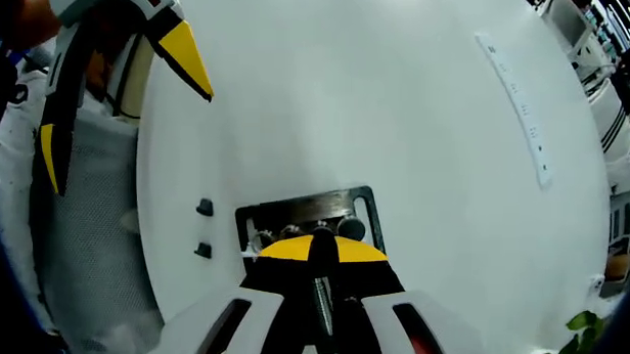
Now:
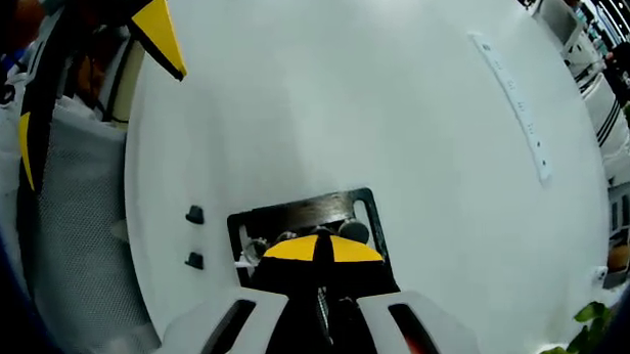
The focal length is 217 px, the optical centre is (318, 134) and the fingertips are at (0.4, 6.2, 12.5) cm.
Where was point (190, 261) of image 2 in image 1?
[199, 251]
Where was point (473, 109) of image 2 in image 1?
[475, 112]
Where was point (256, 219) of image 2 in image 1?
[262, 213]
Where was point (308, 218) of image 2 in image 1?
[310, 213]
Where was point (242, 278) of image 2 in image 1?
[248, 268]
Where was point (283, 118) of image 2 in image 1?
[291, 116]
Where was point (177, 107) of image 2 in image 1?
[188, 106]
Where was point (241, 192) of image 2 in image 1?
[249, 187]
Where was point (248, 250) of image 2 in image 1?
[254, 241]
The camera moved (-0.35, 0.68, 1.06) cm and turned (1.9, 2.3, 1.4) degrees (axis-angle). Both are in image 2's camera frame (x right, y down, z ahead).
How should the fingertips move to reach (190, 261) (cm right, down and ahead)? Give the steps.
Match in image 1: (199, 251)
Lens distortion: too large to triangulate
Depth by eye ≈ 15.4 cm
Right of the camera ≈ -12.1 cm
Down from the camera ≈ 12.0 cm
Offset = (right, down, depth) - fingertips = (-12.1, 12.0, 15.4) - (0.4, 6.2, 12.5) = (-12.5, 5.8, 2.9) cm
Would the fingertips close on that exact spot? no
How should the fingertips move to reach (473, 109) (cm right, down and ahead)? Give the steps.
Match in image 1: (475, 112)
Lens distortion: too large to triangulate
Depth by eye ≈ 24.1 cm
Right of the camera ≈ 21.1 cm
Down from the camera ≈ -3.4 cm
Offset = (right, down, depth) - fingertips = (21.1, -3.4, 24.1) - (0.4, 6.2, 12.5) = (20.7, -9.6, 11.6) cm
Would the fingertips close on that exact spot? no
